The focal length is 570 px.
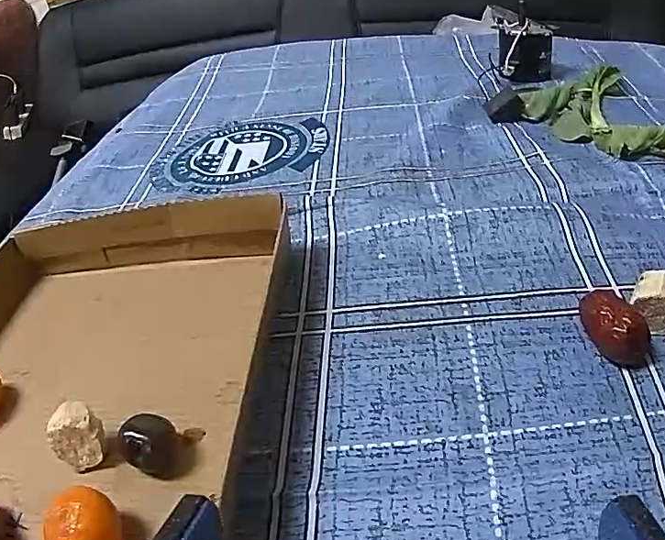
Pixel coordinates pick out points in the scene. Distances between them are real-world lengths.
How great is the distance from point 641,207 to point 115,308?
342 millimetres

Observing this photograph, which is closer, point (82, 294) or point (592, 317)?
point (592, 317)

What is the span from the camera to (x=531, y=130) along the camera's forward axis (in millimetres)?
451

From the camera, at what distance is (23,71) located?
153.6cm

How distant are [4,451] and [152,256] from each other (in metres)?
0.16

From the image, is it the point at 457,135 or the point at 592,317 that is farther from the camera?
the point at 457,135

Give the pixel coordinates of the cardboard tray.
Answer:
(241, 365)

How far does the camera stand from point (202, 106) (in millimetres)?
591

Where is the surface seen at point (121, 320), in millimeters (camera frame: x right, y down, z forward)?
(-123, 26, 312)

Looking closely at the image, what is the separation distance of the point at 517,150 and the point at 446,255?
0.14 metres

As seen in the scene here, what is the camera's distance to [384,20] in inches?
51.03

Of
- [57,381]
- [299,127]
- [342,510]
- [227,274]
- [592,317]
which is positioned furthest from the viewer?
[299,127]

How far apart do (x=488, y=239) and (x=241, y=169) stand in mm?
217

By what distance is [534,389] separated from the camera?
0.777 feet

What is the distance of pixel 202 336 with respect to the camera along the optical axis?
29.1 cm

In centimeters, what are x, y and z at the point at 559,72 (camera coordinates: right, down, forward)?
(24.0, -22.5, 55.9)

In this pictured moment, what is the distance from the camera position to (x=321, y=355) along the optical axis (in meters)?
0.27

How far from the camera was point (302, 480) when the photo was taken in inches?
8.53
